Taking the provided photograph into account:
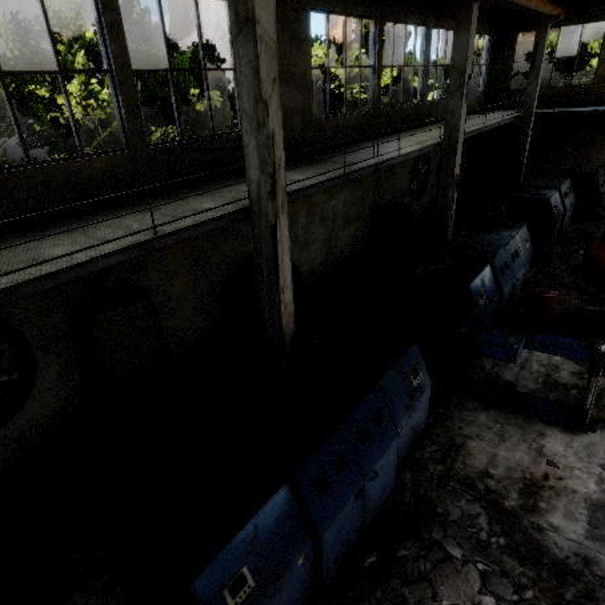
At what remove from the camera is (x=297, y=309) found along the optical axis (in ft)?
37.3

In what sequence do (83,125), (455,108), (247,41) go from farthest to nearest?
(83,125)
(455,108)
(247,41)

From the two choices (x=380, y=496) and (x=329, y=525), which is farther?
(x=380, y=496)

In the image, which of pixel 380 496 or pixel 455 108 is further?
pixel 455 108

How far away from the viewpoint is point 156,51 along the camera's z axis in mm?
18136

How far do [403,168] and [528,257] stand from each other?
6922mm

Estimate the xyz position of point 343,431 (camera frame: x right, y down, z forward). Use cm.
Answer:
(52, 169, 556)

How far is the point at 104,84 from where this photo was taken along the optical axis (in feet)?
64.2

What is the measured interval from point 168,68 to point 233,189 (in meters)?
2.62

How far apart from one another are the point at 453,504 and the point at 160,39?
20.1 m

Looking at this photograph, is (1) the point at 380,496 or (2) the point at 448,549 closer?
(2) the point at 448,549

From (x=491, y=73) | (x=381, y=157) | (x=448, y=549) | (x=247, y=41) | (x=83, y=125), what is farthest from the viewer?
(x=491, y=73)

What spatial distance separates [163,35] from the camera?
26.7 feet

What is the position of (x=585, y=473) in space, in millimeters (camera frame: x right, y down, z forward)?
(4475, 2737, 7005)

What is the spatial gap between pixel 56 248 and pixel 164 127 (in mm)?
15581

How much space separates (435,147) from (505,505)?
35.4 feet

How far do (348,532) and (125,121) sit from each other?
7.79 meters

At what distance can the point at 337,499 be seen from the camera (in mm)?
5257

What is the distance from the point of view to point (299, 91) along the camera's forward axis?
38.0 feet

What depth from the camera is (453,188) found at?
1448cm

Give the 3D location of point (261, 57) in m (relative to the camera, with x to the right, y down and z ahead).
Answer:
(-0.60, -3.48, 6.20)

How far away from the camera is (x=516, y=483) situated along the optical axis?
6.87 meters

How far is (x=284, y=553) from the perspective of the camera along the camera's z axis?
4629 mm
